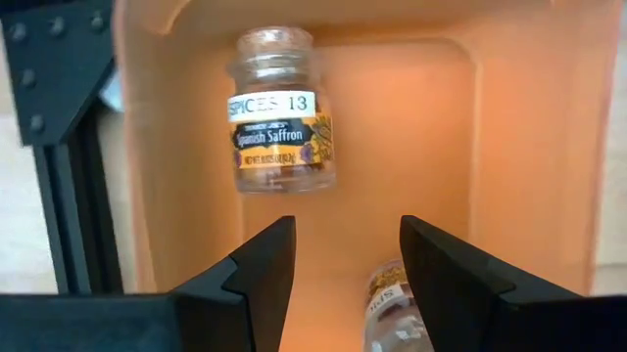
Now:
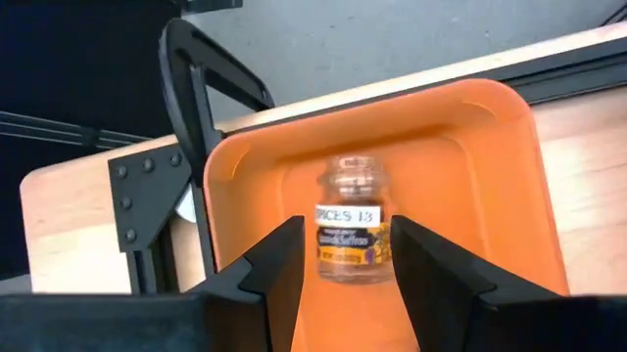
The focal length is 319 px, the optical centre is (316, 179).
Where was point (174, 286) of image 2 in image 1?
[101, 193]
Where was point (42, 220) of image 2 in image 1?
out of view
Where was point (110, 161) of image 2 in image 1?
[4, 18]
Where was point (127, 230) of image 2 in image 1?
[32, 116]
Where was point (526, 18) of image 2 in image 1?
out of view
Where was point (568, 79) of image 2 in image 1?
out of view
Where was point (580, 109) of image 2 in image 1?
out of view
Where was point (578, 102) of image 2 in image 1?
out of view
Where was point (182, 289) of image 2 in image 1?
[112, 200]
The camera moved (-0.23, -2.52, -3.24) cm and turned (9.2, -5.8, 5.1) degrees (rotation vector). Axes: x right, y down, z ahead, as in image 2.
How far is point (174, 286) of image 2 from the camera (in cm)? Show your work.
Same point in image 1: (101, 193)
Lens distortion: small
Corrected for the turn = (101, 193) rotated by (-9.2, 5.8, -5.1) degrees = (145, 260)
Shift in x = 145 − 174 = -29 px
Pixels from centre = 145 − 316 = -171 px
Depth = (focal length × move right − pixels from centre × move ahead) / shift = (319 × (-0.23) − (-171) × (-3.24)) / (-29) = (-73.37 − 554.04) / (-29) = -627.41 / (-29) = 21.6 cm
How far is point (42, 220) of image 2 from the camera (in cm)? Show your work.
Same point in image 1: out of view, so can't triangulate
Depth ≈ 24.8 cm
